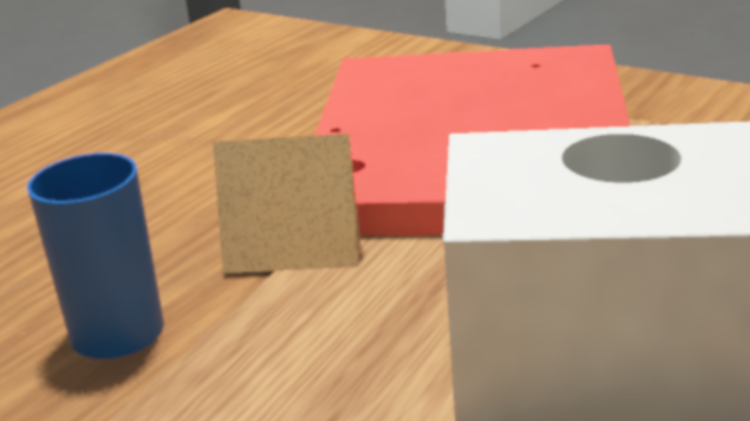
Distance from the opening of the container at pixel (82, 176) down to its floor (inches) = 3 inches
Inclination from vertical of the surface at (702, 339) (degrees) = 0°
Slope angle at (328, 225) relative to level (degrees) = 69°
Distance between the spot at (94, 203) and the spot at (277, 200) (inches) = 4 inches
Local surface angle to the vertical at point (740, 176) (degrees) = 90°
